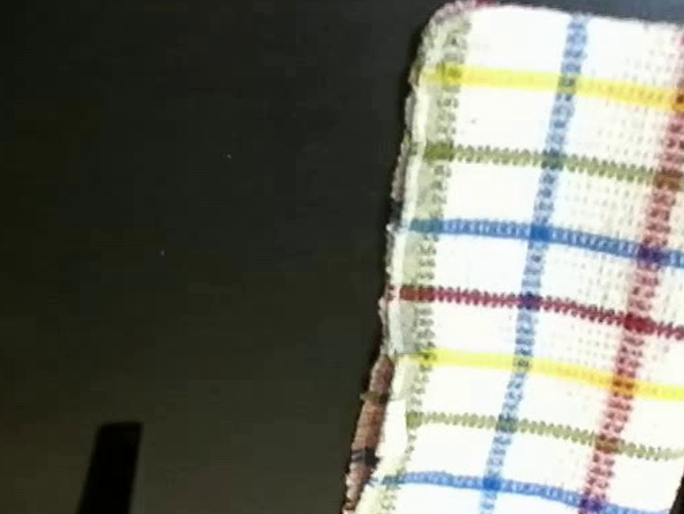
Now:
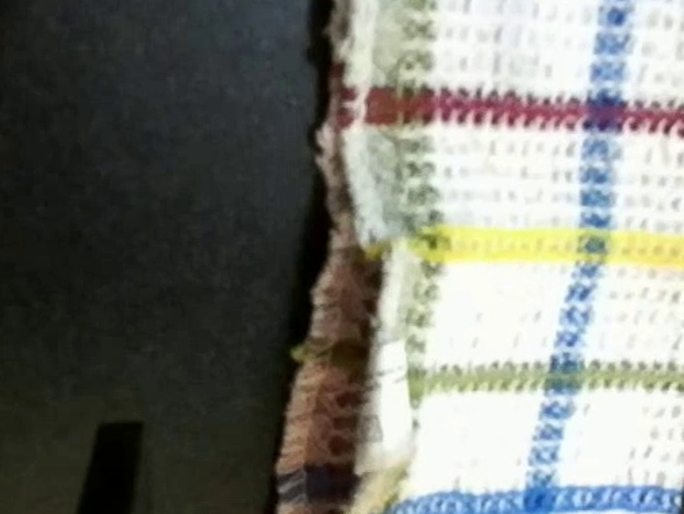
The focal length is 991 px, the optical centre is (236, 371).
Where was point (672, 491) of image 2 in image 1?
[568, 491]
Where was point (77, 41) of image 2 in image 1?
[274, 260]
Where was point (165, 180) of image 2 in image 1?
[308, 317]
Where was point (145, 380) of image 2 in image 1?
[293, 401]
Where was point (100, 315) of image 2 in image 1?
[275, 371]
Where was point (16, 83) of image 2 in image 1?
[247, 275]
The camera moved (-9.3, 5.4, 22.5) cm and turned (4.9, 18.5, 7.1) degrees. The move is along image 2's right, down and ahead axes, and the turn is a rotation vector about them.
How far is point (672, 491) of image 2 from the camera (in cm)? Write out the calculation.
Match in image 1: (568, 491)
Lens distortion: small
With the camera's turn undone = (568, 491) rotated by (-4.9, -18.5, -7.1) degrees = (256, 549)
Parallax in x = 256 - 672 = -416 px
Pixels from centre = 256 - 236 = 20 px
Depth = (focal length * move right - pixels from centre * move ahead) / parallax = (991 * (-9.3) - 20 * 22.5) / (-416) = (-9216.3 - 450) / (-416) = -9666.3 / (-416) = 23.2 cm
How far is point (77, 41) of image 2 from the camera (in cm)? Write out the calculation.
Match in image 1: (274, 260)
Lens distortion: small
With the camera's turn undone = (274, 260) rotated by (-4.9, -18.5, -7.1) degrees = (-62, 359)
Parallax in y = 359 - 41 = 318 px
Pixels from centre = 359 - 371 = -12 px
Depth = (focal length * move down - pixels from centre * move ahead) / parallax = (991 * 5.4 - (-12) * 22.5) / 318 = (5351.4 - (-270)) / 318 = 5621.4 / 318 = 17.7 cm
